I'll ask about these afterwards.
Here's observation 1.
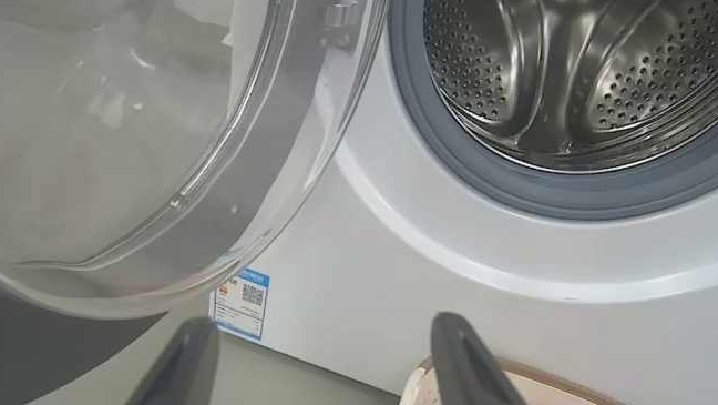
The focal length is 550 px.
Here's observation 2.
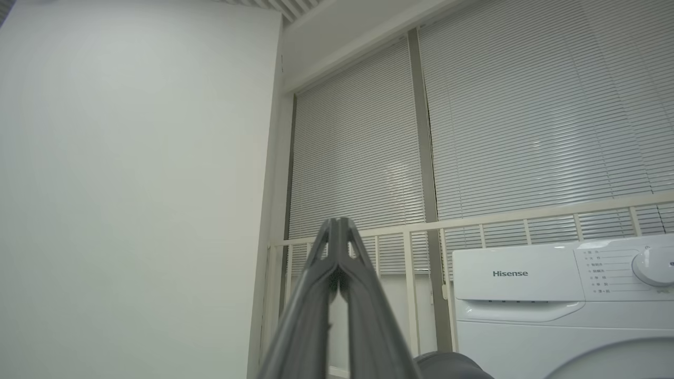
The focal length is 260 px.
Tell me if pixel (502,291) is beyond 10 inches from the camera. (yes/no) Yes.
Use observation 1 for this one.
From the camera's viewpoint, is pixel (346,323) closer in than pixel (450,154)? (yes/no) No.
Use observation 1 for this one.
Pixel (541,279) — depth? 20.6 inches.
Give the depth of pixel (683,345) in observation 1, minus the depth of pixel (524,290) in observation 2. 2.7 inches.
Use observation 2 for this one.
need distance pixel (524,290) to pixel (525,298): 0.5 inches.
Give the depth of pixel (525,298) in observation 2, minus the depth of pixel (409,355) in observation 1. -6.4 inches.
